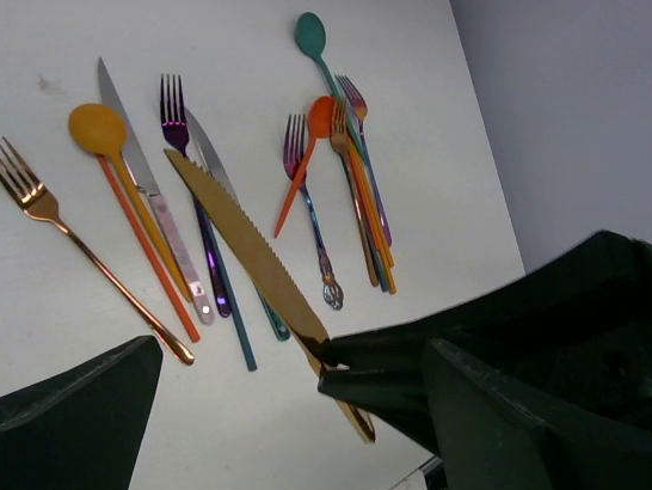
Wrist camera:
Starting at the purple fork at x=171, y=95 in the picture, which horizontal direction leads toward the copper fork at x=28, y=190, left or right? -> Left.
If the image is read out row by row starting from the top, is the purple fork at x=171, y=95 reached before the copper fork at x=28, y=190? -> Yes.
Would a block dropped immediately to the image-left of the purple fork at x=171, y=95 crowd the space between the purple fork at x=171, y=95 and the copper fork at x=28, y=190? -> Yes.
